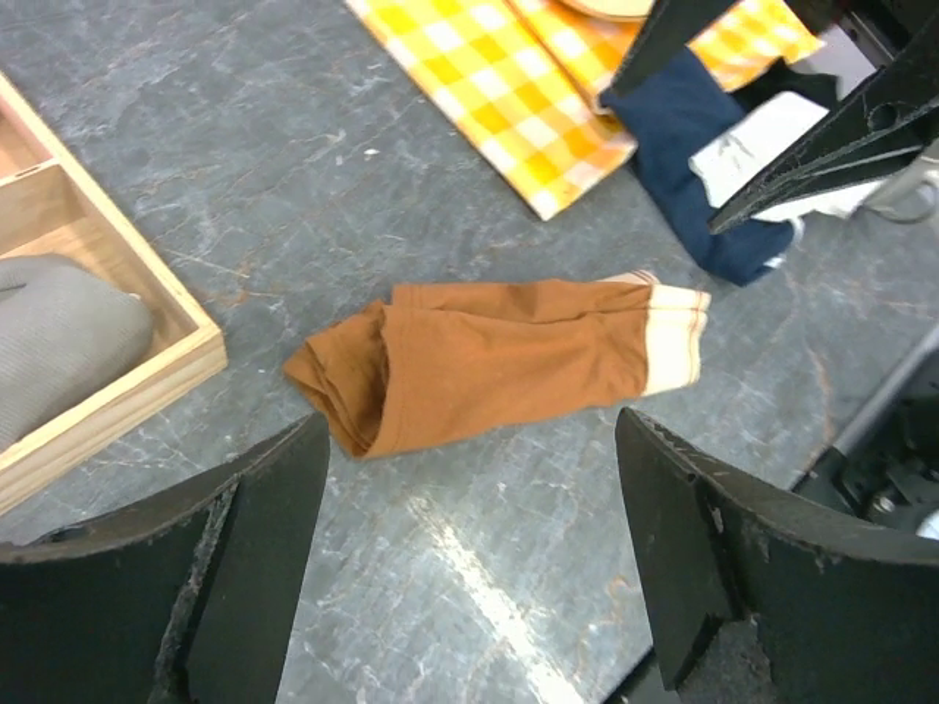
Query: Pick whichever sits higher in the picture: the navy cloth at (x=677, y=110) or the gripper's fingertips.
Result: the navy cloth at (x=677, y=110)
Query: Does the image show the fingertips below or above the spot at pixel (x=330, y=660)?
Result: above
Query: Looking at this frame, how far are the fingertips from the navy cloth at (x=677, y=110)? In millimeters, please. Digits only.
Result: 388
